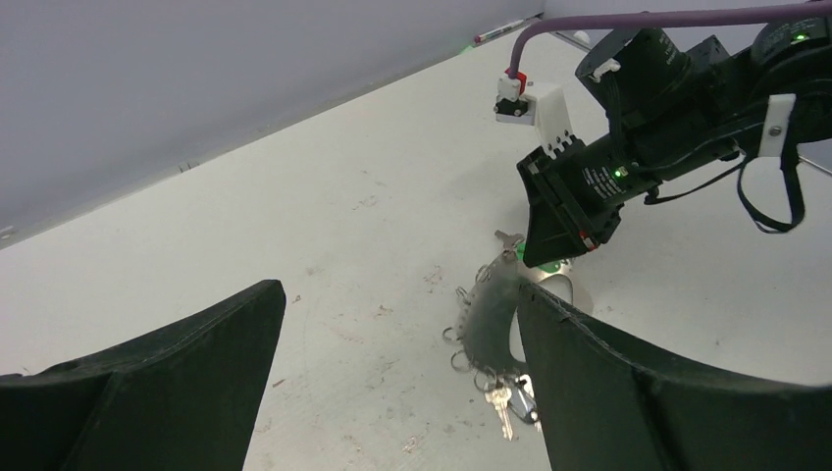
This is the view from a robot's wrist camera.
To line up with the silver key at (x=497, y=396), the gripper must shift right.
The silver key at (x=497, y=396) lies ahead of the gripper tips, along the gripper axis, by two inches.
